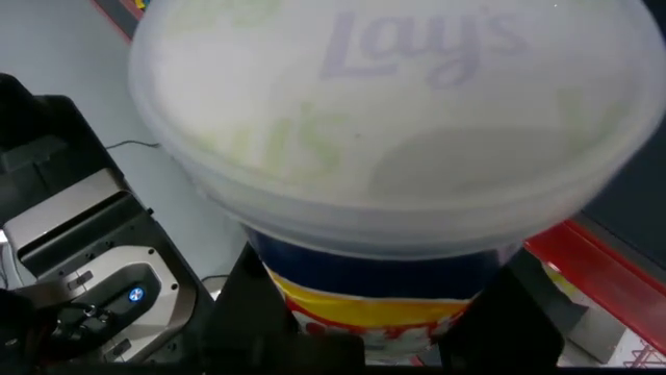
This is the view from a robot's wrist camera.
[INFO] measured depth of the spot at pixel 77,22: 6 feet
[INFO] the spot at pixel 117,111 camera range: 5 feet
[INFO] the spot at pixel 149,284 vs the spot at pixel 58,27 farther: the spot at pixel 58,27
